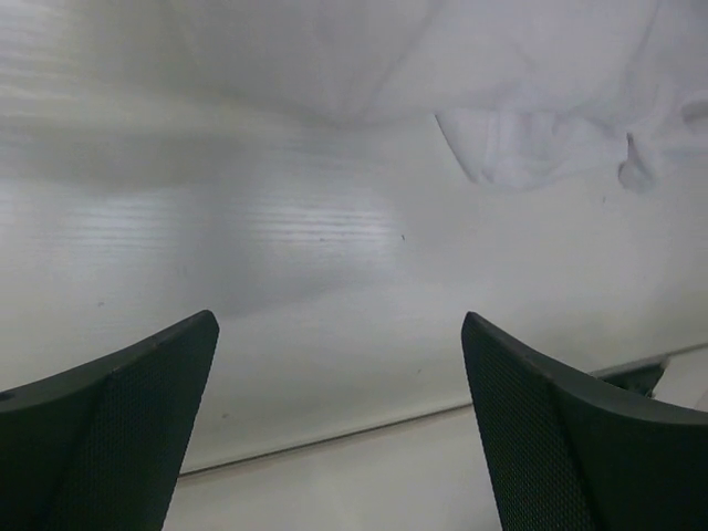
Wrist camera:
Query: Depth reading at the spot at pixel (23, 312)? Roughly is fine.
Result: 184 mm
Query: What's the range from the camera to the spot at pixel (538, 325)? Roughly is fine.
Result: 365 mm
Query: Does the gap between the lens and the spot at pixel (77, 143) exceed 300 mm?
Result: No
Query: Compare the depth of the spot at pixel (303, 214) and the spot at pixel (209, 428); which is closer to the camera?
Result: The spot at pixel (303, 214)
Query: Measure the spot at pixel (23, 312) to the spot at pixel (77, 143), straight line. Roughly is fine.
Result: 79 mm
